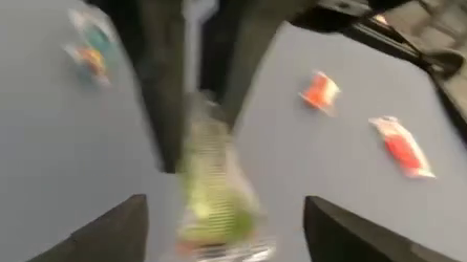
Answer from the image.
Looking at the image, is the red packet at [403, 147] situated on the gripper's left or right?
right

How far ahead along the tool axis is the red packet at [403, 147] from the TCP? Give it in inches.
9.2 inches

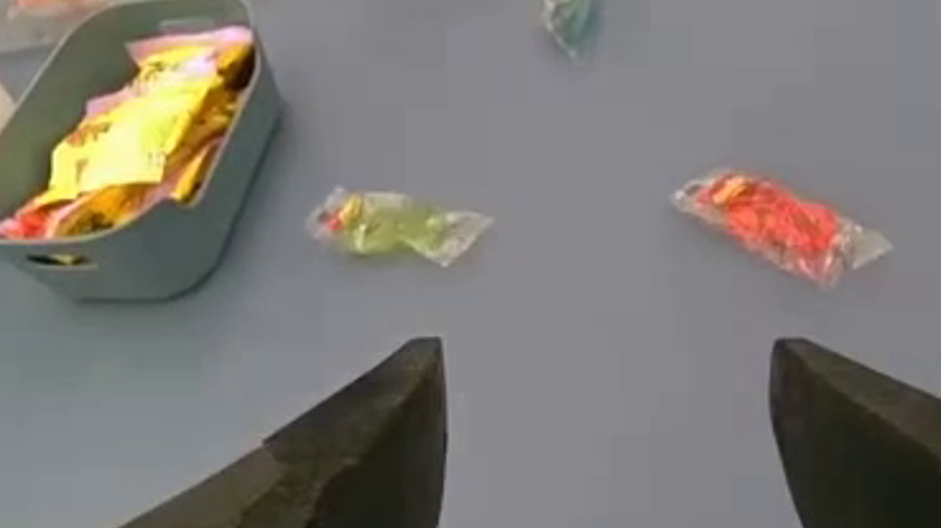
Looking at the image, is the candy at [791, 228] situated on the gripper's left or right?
right

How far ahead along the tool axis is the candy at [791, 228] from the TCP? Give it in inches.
8.3 inches

